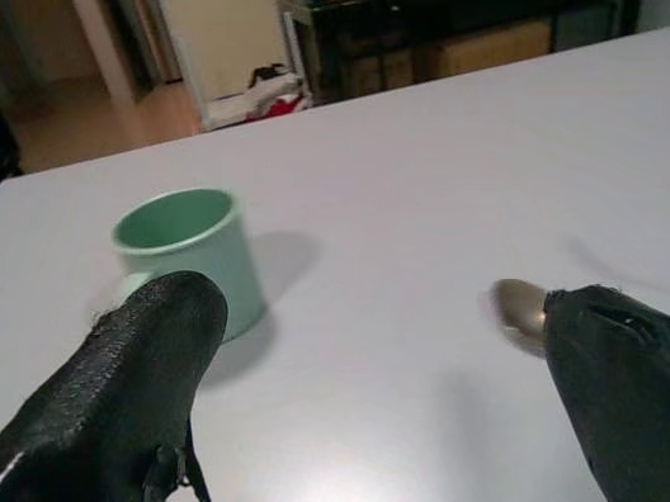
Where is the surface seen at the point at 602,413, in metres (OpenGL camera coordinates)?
(0.042, -0.026, -0.080)

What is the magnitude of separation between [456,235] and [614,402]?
309mm

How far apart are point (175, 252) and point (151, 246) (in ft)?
0.178

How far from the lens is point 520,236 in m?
0.364

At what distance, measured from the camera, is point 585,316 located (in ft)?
0.276

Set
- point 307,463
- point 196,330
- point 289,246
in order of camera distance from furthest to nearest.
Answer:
point 289,246
point 307,463
point 196,330

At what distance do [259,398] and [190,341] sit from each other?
206 mm

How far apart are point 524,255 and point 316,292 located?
0.466 feet

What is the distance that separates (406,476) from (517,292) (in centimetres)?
13.0

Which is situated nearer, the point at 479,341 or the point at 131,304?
the point at 131,304

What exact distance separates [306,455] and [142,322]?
0.192 meters

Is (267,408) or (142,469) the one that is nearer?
(142,469)

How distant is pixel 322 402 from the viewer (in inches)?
10.65

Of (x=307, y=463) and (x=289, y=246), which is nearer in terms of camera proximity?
(x=307, y=463)

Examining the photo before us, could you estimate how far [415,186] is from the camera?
1.497ft

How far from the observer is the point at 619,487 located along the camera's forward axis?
0.253 ft

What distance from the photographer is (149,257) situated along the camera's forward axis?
0.278 metres

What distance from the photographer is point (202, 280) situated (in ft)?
0.312

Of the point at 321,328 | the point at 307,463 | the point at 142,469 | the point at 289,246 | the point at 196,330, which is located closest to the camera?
the point at 142,469

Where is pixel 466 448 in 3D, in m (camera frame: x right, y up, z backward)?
(0.060, -0.091, -0.234)

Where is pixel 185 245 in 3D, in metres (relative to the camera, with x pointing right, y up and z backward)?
(-0.079, 0.003, -0.276)

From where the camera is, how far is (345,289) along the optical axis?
348 mm

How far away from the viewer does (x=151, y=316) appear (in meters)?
0.077
